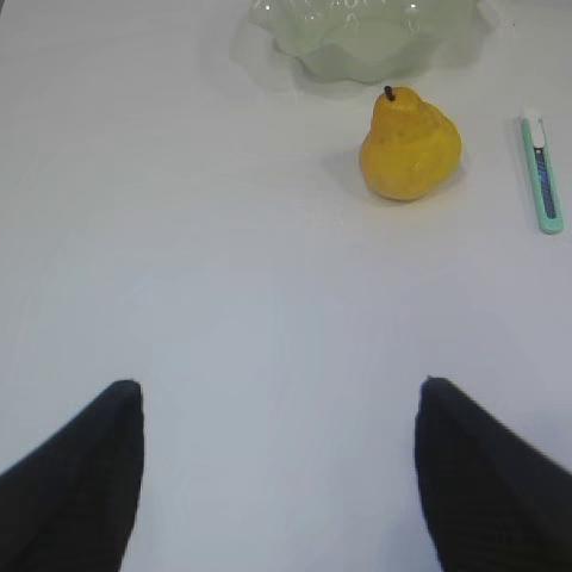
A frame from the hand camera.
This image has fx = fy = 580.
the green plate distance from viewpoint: 59 cm.
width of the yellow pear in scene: 7 cm.
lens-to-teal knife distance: 45 cm.
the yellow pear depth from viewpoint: 41 cm.
